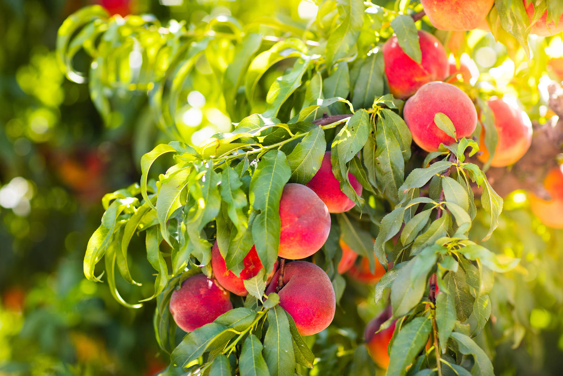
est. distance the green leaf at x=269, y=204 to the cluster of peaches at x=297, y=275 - 4.1 inches
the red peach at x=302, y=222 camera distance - 21.8 inches
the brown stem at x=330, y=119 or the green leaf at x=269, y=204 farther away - the brown stem
